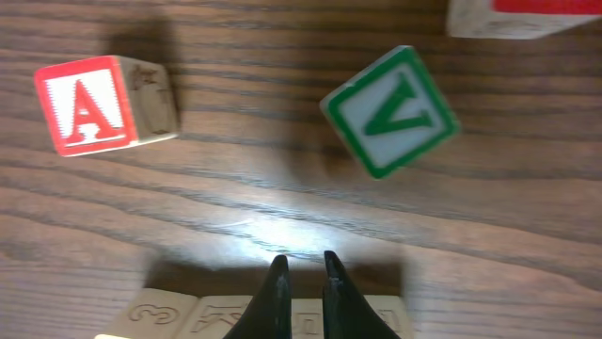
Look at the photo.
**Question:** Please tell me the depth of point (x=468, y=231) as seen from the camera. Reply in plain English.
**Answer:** In this image, the depth of point (x=468, y=231) is roughly 12 centimeters.

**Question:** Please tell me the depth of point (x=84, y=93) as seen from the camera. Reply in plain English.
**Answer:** In this image, the depth of point (x=84, y=93) is roughly 10 centimeters.

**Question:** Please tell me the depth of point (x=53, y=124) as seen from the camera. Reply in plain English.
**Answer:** In this image, the depth of point (x=53, y=124) is roughly 10 centimeters.

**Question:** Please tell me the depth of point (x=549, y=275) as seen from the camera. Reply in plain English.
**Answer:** In this image, the depth of point (x=549, y=275) is roughly 12 centimeters.

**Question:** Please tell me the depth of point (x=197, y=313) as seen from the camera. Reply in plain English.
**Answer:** In this image, the depth of point (x=197, y=313) is roughly 13 centimeters.

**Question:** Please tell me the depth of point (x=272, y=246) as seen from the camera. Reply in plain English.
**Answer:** In this image, the depth of point (x=272, y=246) is roughly 13 centimeters.

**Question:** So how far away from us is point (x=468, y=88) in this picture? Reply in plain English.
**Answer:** The distance from the camera to point (x=468, y=88) is 11 centimeters.

